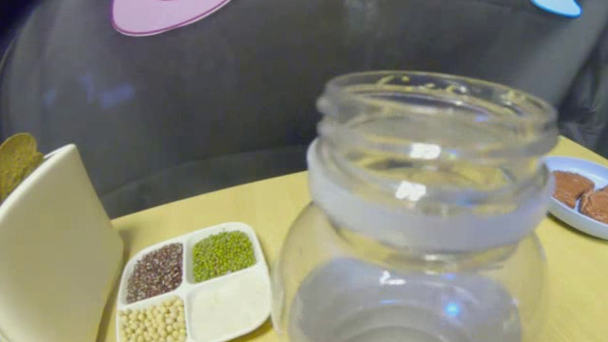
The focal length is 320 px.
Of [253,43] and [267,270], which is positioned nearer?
[267,270]

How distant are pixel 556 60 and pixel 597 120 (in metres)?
0.240

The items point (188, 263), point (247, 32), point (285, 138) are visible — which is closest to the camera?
point (188, 263)

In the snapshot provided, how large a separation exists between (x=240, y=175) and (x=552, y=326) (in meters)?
0.500

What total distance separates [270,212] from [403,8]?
43.9cm

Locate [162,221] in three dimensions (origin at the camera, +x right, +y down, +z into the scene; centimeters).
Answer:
(-16.7, 5.4, 33.7)

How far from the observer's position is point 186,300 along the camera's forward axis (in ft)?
0.635

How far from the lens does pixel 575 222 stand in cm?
22.6

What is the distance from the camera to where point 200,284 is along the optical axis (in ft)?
0.675

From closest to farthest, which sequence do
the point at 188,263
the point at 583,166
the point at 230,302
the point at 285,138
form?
the point at 230,302 < the point at 188,263 < the point at 583,166 < the point at 285,138

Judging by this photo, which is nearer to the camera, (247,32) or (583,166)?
(583,166)

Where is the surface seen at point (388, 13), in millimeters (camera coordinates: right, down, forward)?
(109, -315, 467)

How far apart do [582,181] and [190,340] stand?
1.570 feet

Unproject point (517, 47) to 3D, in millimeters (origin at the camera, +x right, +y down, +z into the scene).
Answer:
(400, -329, 511)

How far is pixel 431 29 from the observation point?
489mm

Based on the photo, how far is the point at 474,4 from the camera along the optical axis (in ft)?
1.539

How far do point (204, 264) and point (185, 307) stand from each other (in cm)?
5.0

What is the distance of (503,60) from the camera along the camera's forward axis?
1.717ft

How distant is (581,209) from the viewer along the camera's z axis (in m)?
0.251

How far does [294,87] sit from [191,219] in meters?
0.286

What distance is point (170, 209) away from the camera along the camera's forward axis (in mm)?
362

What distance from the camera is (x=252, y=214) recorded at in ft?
1.046

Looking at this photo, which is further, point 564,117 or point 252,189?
point 564,117
